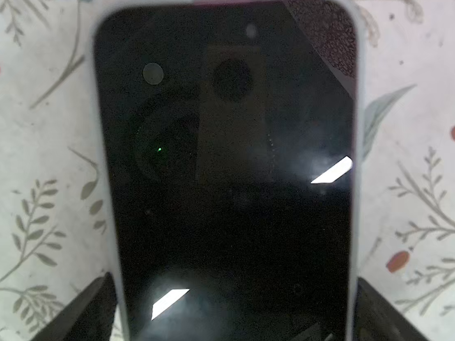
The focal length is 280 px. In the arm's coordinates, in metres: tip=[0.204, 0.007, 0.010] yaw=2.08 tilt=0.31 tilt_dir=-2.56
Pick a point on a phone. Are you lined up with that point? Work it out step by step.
Phone: at (226, 85)
Spot straight below the gripper: (228, 293)
Error right in the picture ~ 0.000 m
Error up in the picture ~ 0.065 m
Picture right, in the arm's axes = (cos(yaw), sin(yaw)) = (cos(2.08), sin(2.08)) = (-0.487, 0.873)
Picture up, in the arm's axes = (-sin(yaw), cos(yaw)) = (-0.873, -0.487)
Move = error right * picture right + error up * picture up = 0.000 * (-0.487, 0.873) + 0.065 * (-0.873, -0.487) = (-0.057, -0.032) m
Goal = tip + move = (0.204, 0.007) + (-0.057, -0.032) = (0.147, -0.025) m
Length of the move = sqrt((-0.057)**2 + (-0.032)**2) = 0.065 m
Lined up (within 0.02 m)? 0.065 >= 0.02, so no
